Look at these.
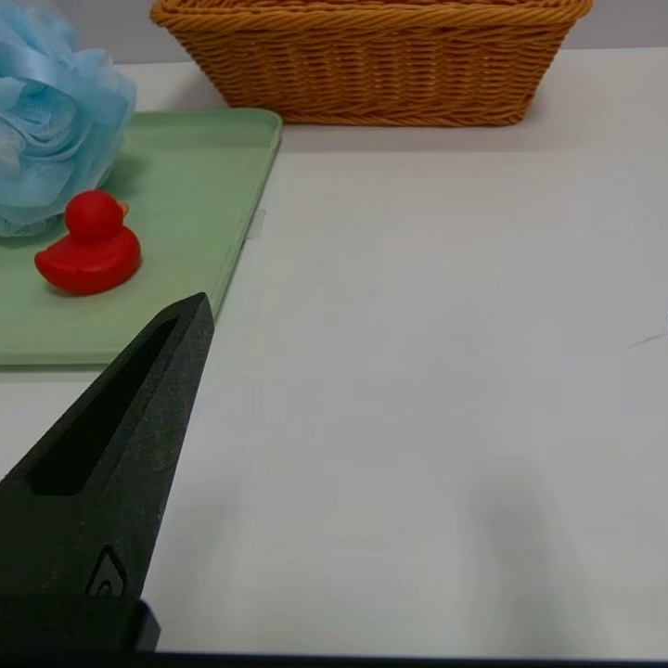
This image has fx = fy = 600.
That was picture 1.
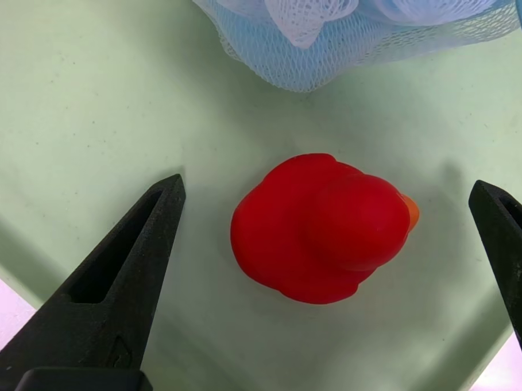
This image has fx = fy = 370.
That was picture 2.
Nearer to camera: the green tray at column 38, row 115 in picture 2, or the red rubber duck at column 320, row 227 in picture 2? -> the red rubber duck
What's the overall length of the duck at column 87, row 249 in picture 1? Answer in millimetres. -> about 53 mm
